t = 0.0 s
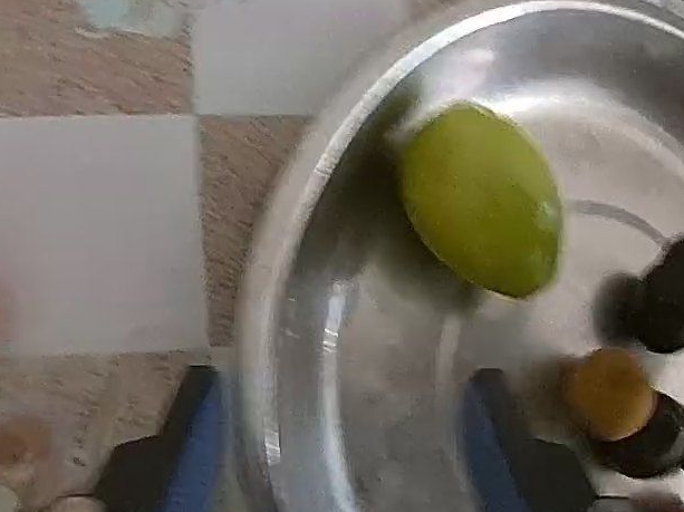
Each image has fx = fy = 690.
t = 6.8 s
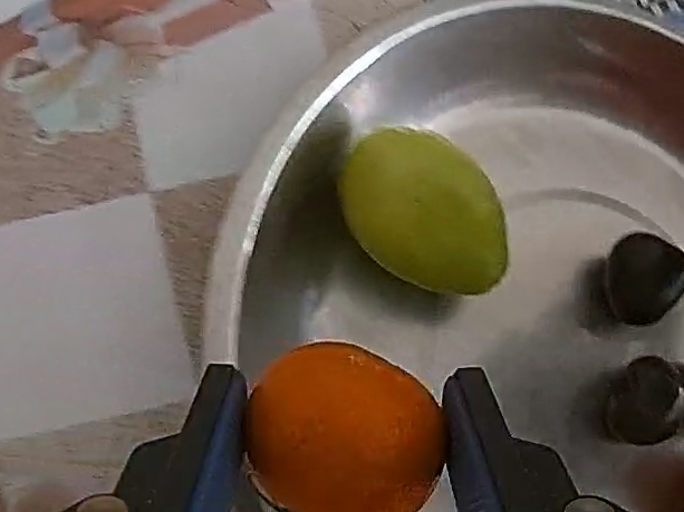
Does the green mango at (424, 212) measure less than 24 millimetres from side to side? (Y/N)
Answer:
N
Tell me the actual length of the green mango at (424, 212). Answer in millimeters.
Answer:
Probably 52 millimetres.
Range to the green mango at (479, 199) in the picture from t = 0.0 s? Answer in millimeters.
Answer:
Looks like 160 millimetres.
